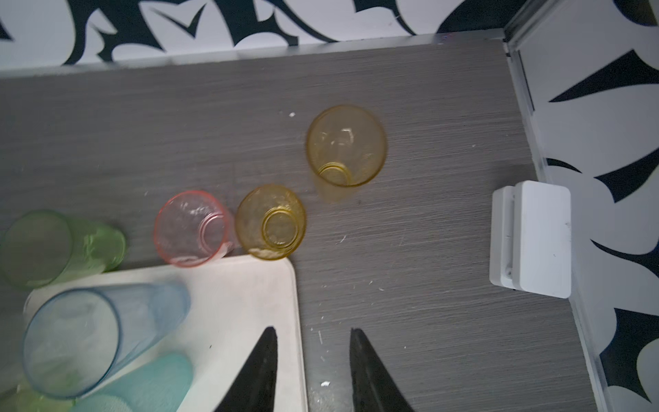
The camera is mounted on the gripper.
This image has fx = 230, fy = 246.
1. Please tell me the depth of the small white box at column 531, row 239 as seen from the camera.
roughly 12.3 in
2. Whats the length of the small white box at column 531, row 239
roughly 5.6 in
